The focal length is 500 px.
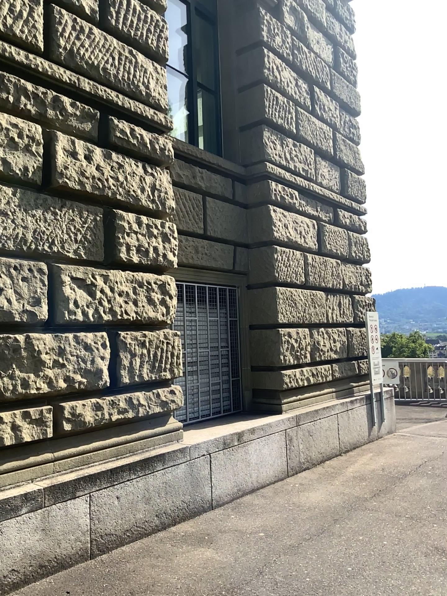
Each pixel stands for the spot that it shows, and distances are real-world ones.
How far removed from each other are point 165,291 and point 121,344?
69 centimetres

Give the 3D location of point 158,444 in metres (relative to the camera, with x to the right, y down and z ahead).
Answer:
(-0.55, 1.31, 4.24)

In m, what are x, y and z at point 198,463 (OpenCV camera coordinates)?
(-0.22, 1.52, 4.39)

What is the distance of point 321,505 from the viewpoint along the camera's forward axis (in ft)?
14.9

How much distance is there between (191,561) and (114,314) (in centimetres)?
188

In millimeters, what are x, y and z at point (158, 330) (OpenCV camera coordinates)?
(-564, 343, 4352)

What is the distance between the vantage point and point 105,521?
11.7 ft

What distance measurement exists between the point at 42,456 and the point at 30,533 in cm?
49

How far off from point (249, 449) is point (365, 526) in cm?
134

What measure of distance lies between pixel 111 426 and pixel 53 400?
1.88 ft

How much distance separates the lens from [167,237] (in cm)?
455

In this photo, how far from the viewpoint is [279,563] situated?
3.34 metres

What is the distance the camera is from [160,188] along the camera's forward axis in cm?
456

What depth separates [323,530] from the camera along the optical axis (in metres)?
3.93

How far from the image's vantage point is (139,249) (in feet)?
14.0

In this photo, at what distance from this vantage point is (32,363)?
3410 mm

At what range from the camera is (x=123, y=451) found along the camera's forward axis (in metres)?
3.94
